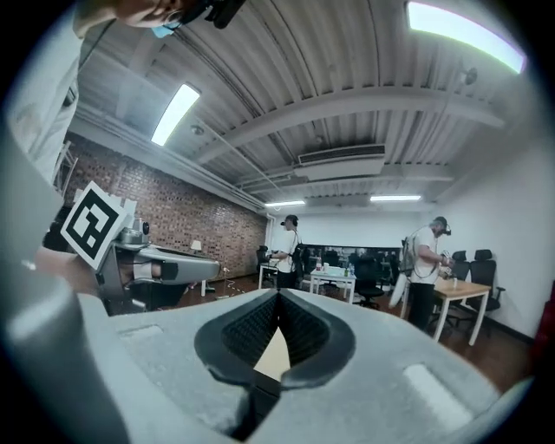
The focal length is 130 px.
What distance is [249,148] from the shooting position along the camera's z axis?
7.570 feet

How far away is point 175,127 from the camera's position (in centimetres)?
111.2

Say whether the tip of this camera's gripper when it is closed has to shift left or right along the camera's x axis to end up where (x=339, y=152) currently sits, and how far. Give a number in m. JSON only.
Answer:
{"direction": "right", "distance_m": 0.936}

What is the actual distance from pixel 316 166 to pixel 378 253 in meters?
3.49

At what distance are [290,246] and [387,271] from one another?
153.25 inches

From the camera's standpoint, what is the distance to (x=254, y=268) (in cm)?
466.8

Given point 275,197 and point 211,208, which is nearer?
point 211,208

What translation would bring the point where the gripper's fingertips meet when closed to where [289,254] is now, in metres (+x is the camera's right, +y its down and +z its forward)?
(0.113, 0.362, 1.552)

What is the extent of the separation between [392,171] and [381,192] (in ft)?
4.87

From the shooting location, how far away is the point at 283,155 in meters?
2.47

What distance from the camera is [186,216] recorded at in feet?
8.30

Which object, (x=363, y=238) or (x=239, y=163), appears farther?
(x=363, y=238)

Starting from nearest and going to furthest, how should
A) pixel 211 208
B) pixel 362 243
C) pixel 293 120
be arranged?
1. pixel 293 120
2. pixel 211 208
3. pixel 362 243

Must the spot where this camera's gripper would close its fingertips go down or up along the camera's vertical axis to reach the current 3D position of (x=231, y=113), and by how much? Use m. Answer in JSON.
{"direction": "up", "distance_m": 1.665}

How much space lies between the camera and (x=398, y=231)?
3.30 meters

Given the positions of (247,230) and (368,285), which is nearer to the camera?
(368,285)

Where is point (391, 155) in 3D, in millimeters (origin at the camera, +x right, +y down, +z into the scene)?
(2150, -1302, 1929)

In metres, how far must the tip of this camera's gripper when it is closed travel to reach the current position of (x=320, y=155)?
2.29

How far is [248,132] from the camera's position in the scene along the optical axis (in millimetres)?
1656

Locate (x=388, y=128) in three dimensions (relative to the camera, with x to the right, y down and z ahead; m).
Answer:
(1.647, -1.433, 1.395)

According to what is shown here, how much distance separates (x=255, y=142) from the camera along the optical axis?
2149 mm

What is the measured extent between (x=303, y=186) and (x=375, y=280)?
267.4 cm

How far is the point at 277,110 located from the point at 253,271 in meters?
4.70

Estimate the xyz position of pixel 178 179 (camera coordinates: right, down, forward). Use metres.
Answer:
(-2.205, -0.932, 2.307)

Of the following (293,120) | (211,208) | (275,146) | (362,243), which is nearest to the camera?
(293,120)

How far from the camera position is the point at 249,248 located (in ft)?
14.55

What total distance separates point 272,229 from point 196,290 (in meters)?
3.47
